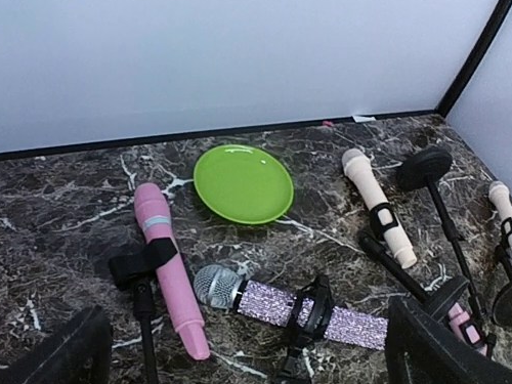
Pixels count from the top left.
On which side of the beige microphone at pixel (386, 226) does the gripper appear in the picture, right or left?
Left
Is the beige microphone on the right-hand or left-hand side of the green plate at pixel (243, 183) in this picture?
Right
